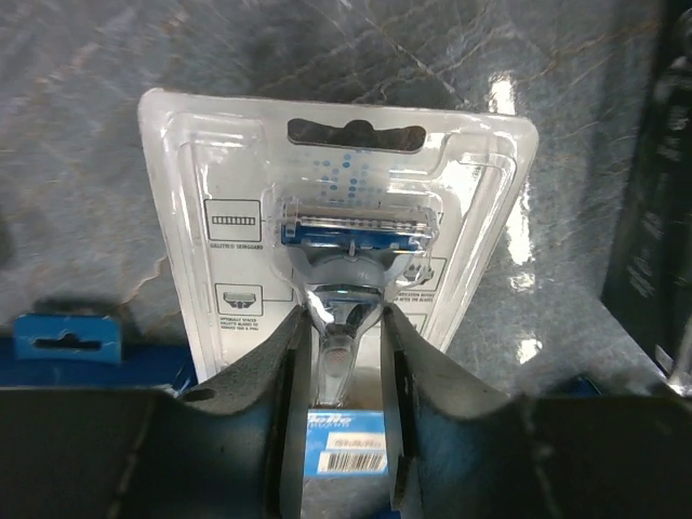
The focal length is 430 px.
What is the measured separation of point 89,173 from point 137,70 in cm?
4.9

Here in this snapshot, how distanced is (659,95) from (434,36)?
78 mm

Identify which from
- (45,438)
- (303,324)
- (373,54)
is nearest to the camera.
(45,438)

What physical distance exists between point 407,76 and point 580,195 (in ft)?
0.275

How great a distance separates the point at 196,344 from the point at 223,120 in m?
0.096

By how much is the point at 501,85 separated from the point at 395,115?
0.057m

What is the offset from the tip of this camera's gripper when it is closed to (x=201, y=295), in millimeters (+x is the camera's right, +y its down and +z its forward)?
(-55, -5, 10)

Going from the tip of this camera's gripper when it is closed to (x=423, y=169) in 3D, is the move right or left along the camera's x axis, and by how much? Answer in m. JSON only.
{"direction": "right", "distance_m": 0.023}

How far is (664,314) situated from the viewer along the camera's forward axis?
143 mm

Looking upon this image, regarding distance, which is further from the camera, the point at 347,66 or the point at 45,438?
the point at 347,66

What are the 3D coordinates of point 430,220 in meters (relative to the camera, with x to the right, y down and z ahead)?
(0.024, -0.013, 0.133)

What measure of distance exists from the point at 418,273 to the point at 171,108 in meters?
0.091

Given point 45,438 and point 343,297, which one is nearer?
point 45,438

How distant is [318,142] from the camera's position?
0.124 meters

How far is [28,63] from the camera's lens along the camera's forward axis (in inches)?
6.14

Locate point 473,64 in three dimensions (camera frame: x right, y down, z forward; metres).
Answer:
(0.043, -0.070, 0.149)

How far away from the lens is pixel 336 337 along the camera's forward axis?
14.3cm

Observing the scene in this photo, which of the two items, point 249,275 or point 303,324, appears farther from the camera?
point 249,275

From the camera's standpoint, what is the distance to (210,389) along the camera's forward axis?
0.077m

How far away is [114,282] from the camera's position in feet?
0.654

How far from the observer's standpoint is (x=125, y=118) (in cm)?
16.4

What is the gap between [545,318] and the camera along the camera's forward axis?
197 millimetres

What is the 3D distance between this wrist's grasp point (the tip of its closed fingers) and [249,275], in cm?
3.8

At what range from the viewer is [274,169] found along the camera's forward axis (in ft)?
0.412

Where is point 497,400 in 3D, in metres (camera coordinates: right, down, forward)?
(0.023, 0.023, 0.068)

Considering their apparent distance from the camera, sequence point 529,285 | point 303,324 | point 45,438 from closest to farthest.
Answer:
1. point 45,438
2. point 303,324
3. point 529,285

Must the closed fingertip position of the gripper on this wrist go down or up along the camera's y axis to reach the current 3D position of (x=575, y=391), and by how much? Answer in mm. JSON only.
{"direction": "down", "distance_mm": 47}
